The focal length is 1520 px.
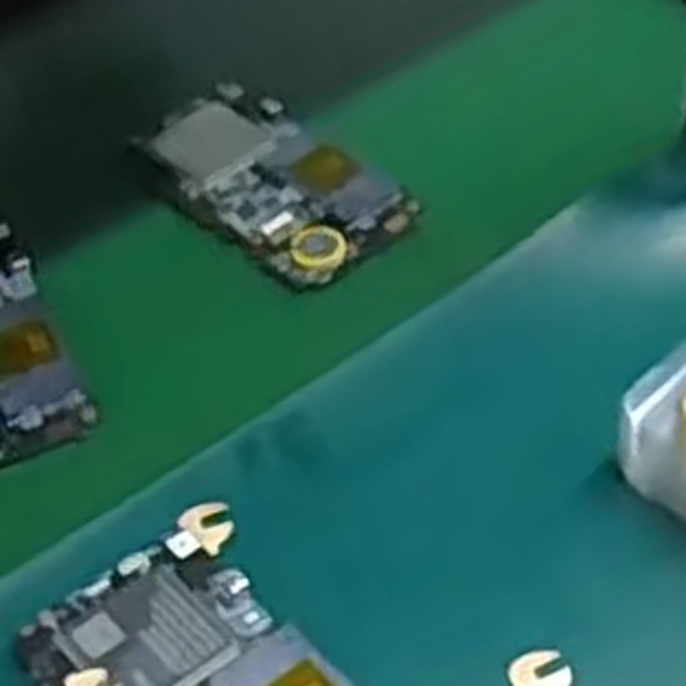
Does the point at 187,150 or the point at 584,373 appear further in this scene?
the point at 187,150

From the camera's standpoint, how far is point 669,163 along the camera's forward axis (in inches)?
23.18

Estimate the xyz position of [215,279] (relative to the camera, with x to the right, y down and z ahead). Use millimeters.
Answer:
(-49, -24, 586)

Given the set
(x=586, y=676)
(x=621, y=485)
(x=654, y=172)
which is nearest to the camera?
(x=586, y=676)

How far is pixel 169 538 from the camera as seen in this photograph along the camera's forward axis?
0.488m

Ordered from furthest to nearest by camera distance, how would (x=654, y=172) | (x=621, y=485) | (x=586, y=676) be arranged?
(x=654, y=172) → (x=621, y=485) → (x=586, y=676)

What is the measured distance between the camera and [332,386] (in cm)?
52.8

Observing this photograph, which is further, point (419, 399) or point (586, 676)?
point (419, 399)

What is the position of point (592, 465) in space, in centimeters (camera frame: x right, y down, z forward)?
(8.3, 4.1, 50.1)

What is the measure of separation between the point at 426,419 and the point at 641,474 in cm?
7.5

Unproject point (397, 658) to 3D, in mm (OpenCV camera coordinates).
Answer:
(17, 96, 455)

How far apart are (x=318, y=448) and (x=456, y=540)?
59 millimetres

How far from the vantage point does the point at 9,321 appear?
1.887ft

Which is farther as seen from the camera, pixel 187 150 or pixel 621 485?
pixel 187 150

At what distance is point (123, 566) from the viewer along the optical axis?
48.0 cm

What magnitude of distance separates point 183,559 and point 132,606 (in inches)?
0.97

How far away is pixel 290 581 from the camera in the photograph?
477 mm

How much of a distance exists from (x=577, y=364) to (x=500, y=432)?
0.140 feet

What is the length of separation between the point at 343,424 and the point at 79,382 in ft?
0.338

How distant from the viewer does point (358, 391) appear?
52.6cm

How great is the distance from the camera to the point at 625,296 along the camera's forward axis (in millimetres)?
556

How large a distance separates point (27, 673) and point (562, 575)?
0.169 metres

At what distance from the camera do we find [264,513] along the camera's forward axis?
1.622 feet
